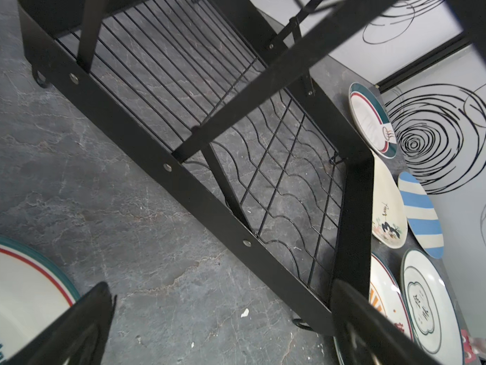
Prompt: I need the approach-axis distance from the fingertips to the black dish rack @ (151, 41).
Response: The black dish rack @ (151, 41): 26.9 centimeters.

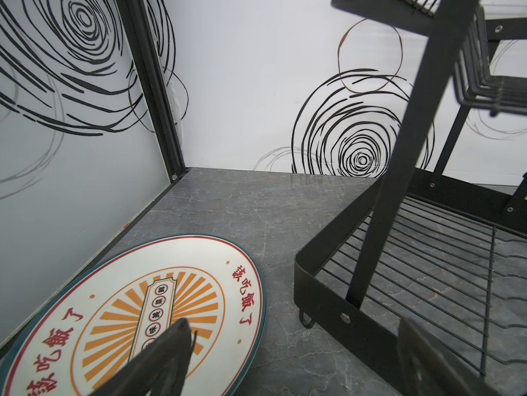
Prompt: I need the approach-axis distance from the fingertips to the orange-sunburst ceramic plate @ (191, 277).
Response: The orange-sunburst ceramic plate @ (191, 277): 13.1 centimeters.

